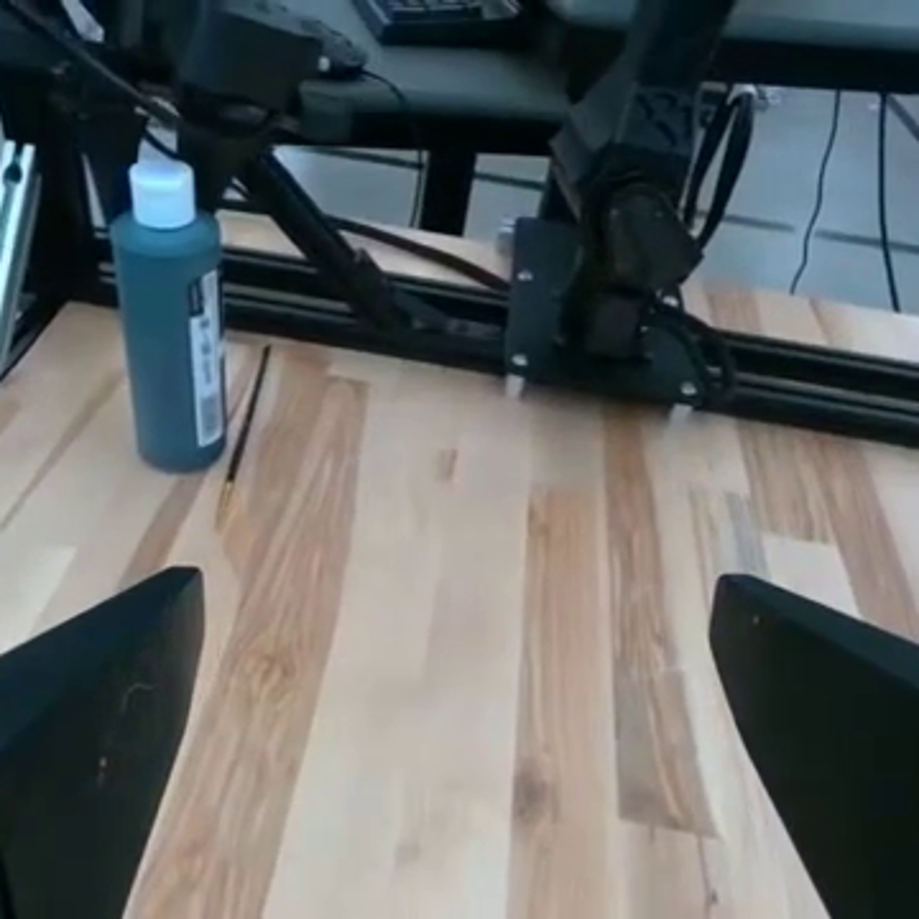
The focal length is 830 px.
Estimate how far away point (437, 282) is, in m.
0.595
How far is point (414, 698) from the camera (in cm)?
36.9
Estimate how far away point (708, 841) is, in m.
0.333
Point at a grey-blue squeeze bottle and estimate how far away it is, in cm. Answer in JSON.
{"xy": [164, 238], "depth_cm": 37.1}
